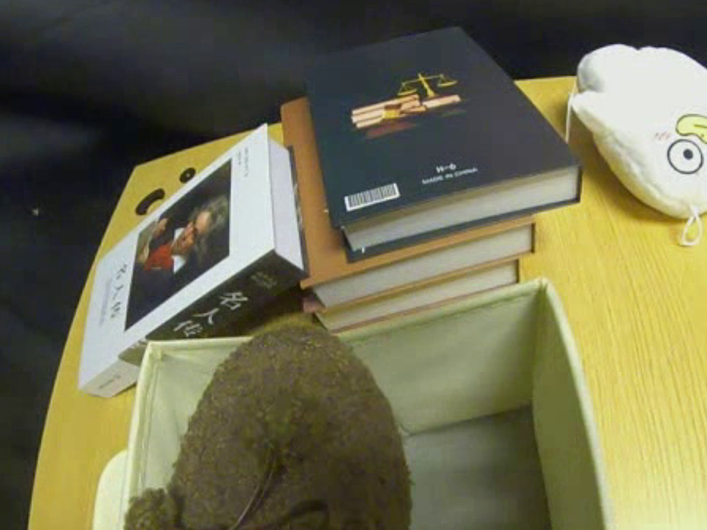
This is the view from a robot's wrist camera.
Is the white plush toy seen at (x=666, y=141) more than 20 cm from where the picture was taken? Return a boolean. true
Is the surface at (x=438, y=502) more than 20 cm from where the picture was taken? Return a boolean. true
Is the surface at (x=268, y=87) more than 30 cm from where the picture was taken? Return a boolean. true
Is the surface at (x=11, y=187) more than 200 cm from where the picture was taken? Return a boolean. false
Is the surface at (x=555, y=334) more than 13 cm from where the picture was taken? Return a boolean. true
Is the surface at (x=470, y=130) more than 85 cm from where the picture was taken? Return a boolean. false
